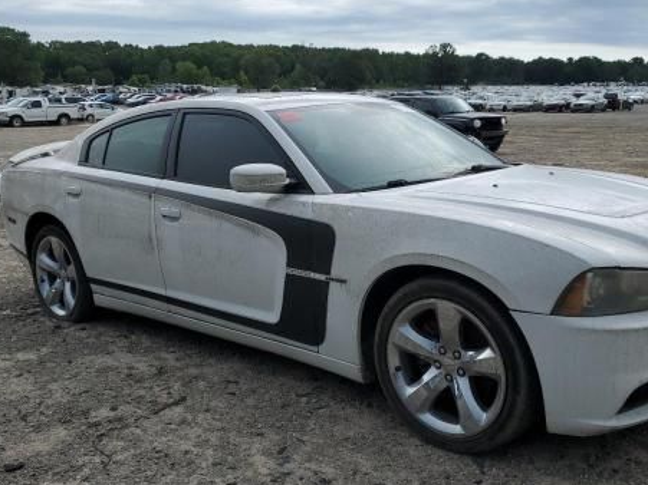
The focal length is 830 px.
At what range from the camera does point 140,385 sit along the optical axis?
4.50 m

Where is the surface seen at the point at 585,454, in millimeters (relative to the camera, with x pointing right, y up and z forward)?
(1090, -884, 3400)

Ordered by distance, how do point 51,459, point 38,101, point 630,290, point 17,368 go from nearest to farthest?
point 630,290 → point 51,459 → point 17,368 → point 38,101

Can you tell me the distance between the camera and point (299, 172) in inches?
161

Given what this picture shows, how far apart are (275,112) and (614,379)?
2282 millimetres

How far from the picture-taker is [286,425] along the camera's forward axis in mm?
3867

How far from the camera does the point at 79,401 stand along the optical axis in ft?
14.2

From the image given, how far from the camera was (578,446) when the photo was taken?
346cm

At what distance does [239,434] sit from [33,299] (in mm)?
3308

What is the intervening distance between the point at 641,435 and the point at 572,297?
966mm

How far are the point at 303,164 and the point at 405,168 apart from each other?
54 cm

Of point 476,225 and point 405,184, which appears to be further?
point 405,184

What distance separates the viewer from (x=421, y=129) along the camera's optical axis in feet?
15.7

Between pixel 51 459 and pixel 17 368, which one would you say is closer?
pixel 51 459

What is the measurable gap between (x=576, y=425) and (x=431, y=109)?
55.8ft

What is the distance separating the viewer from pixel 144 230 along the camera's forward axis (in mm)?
4837

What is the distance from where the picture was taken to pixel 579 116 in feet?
180

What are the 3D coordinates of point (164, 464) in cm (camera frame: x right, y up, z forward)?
(-67, -94, 354)

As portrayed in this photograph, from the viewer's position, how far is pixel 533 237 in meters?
3.13

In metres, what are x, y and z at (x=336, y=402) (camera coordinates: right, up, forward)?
(0.06, -0.79, 4.11)

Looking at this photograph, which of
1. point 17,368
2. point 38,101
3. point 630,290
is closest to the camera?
point 630,290

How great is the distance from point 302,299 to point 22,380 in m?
1.77
